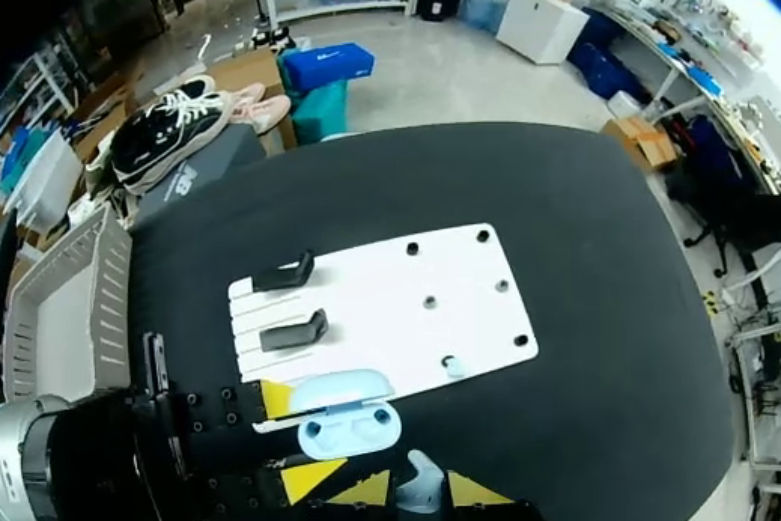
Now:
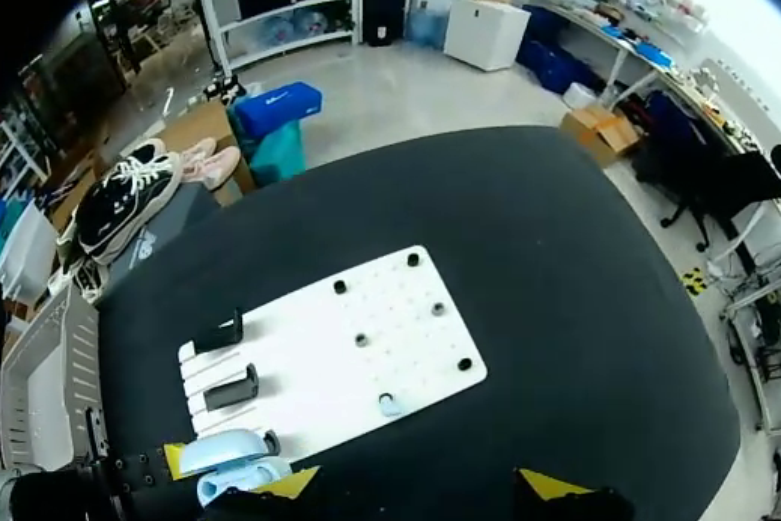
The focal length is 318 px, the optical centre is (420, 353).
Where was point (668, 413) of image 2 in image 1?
[677, 418]
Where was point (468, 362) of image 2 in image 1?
[525, 338]
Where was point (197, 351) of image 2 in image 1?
[255, 289]
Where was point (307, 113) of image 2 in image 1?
[357, 75]
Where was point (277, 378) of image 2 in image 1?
[339, 327]
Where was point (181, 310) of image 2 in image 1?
[228, 249]
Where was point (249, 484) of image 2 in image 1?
[365, 426]
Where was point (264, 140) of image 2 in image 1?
[309, 95]
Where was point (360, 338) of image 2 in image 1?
[430, 300]
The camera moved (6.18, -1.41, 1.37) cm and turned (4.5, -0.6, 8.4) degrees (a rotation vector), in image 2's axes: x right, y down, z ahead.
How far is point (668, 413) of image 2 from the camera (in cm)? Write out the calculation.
In image 1: (677, 418)
Lens distortion: too large to triangulate
Estimated depth ≈ 32.0 cm
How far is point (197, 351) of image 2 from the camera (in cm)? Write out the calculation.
In image 1: (255, 289)
Lens distortion: too large to triangulate
Estimated depth ≈ 25.9 cm
